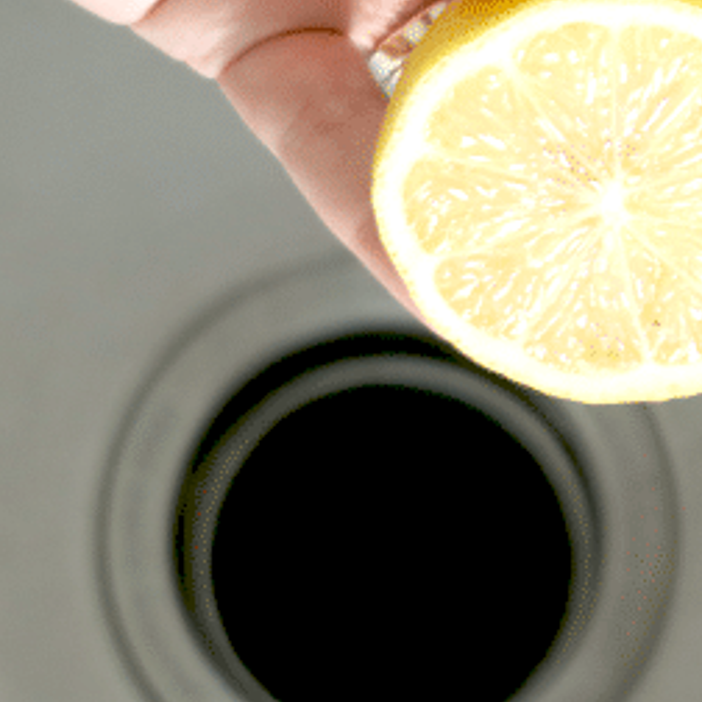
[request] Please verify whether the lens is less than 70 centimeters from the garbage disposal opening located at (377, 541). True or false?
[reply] true
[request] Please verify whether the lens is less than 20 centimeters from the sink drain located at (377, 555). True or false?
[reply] false
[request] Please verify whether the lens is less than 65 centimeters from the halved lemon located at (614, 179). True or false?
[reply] true
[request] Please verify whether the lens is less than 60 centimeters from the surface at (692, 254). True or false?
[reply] true
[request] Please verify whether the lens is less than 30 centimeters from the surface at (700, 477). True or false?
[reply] false
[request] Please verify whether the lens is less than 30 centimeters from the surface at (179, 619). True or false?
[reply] false
